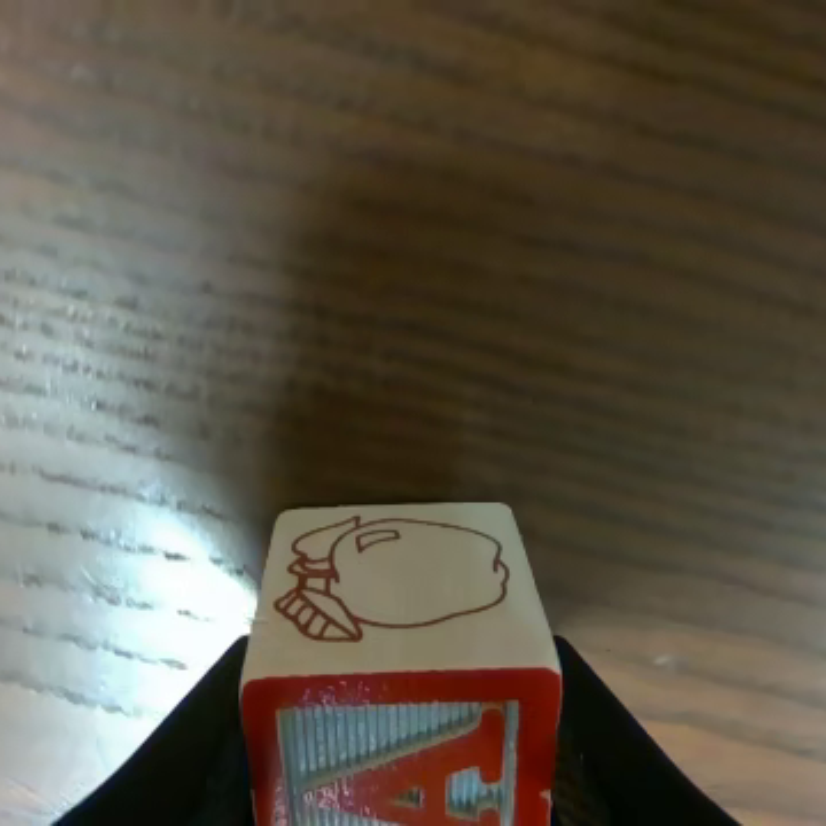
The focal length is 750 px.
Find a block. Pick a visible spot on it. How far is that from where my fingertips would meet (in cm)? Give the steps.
Where the fingertips would meet: pixel (387, 677), depth ≈ 9.5 cm
Block: pixel (402, 684), depth ≈ 6.9 cm
Forward = object depth - fingertip depth = 6.9 - 9.5 = -2.6 cm
Right of the fingertips ≈ 0.2 cm
Down from the fingertips ≈ -0.9 cm
Straight-line distance = √(forward² + right² + down²) = √((-2.6)² + 0.2² + (-0.9)²) = 2.8 cm
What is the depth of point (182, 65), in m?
0.076
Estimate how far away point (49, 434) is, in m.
0.090
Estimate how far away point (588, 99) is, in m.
0.078
